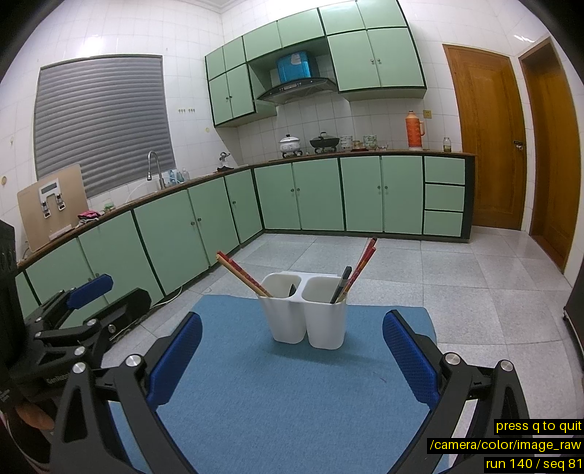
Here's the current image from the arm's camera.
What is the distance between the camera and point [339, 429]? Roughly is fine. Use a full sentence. Relative to the camera, point [339, 429] sits at a depth of 233 millimetres.
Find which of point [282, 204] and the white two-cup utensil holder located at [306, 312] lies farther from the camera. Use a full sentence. Looking at point [282, 204] and the white two-cup utensil holder located at [306, 312], the one further back is point [282, 204].
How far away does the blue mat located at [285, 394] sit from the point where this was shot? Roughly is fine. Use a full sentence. Looking through the camera, the blue mat located at [285, 394] is about 305 millimetres away.
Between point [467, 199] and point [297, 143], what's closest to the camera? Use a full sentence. Looking at point [467, 199] and point [297, 143], the camera sits closer to point [467, 199].
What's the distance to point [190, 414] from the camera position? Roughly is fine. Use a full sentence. In this image, the depth of point [190, 414] is roughly 268 millimetres.
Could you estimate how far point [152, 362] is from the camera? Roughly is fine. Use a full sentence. From where the picture was taken, point [152, 362] is about 66 millimetres away.
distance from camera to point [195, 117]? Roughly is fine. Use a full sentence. The camera's distance to point [195, 117] comes out to 2075 millimetres.
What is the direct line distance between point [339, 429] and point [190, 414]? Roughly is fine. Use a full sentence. Point [190, 414] lies at a distance from point [339, 429] of about 240 millimetres.
